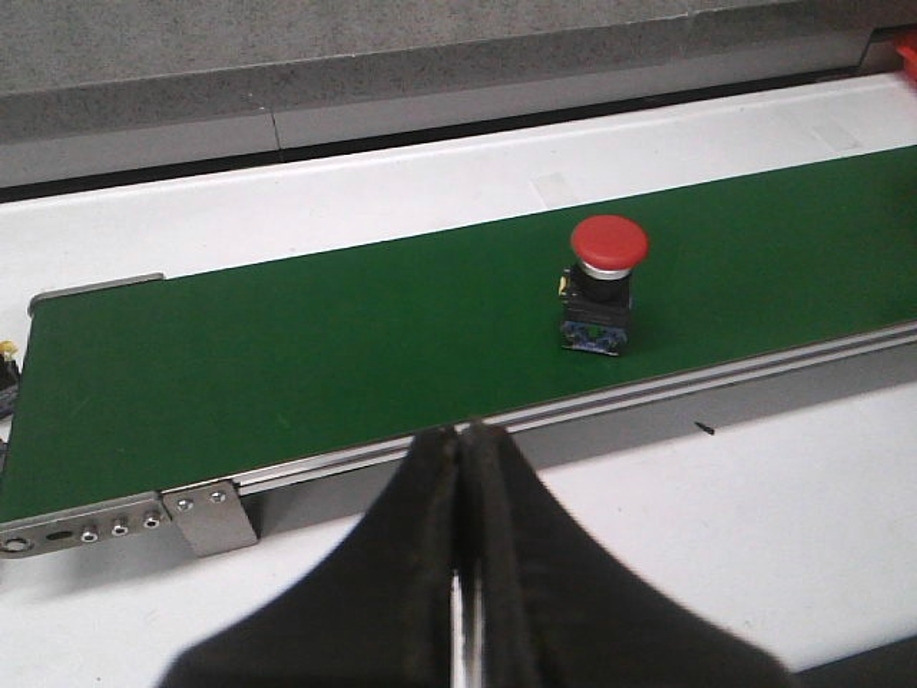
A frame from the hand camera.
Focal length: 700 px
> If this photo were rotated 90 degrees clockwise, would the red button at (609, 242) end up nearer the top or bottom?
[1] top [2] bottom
[2]
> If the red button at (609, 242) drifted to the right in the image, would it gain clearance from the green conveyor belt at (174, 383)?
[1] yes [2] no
[1]
